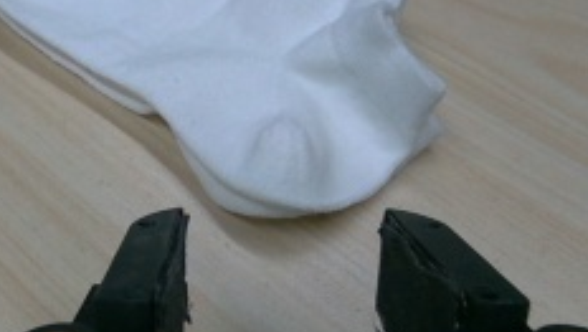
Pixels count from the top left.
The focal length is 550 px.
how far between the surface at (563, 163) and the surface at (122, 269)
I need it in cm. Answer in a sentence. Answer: The segment joining the surface at (563, 163) and the surface at (122, 269) has a length of 14.1 cm.
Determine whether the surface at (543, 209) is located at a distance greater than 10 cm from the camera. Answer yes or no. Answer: Yes
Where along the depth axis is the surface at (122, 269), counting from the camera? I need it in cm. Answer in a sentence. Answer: The z-distance from the camera to the surface at (122, 269) is 7.6 cm.
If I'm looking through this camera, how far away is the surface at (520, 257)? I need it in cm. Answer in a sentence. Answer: The distance from the camera to the surface at (520, 257) is 15.1 cm.
